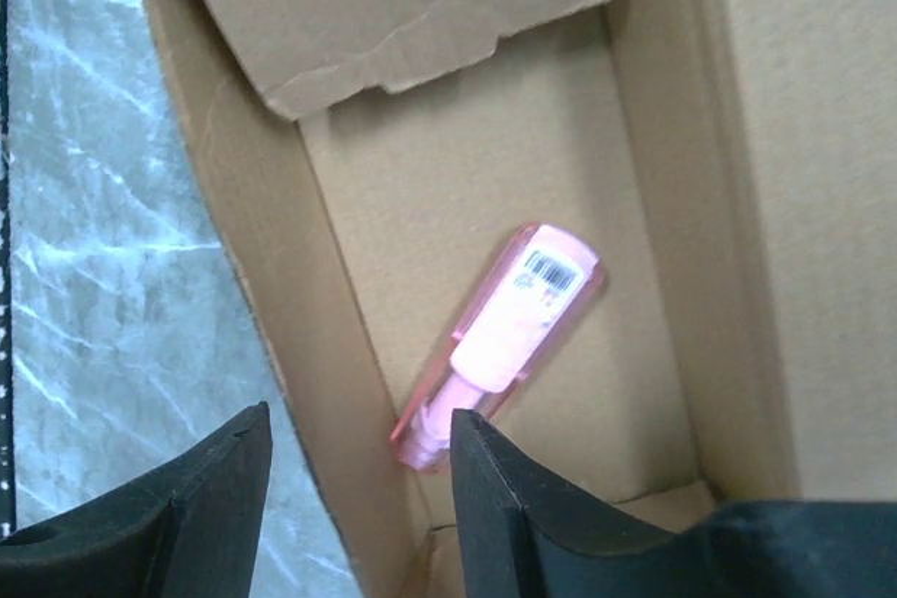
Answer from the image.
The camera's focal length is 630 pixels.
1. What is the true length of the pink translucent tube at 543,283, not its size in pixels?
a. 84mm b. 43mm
a
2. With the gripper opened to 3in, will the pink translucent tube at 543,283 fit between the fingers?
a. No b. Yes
b
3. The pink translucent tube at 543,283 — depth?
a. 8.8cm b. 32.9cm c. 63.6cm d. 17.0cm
d
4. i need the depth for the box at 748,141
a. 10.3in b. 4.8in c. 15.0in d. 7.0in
b
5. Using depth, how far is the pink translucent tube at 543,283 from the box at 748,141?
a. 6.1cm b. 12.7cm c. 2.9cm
a
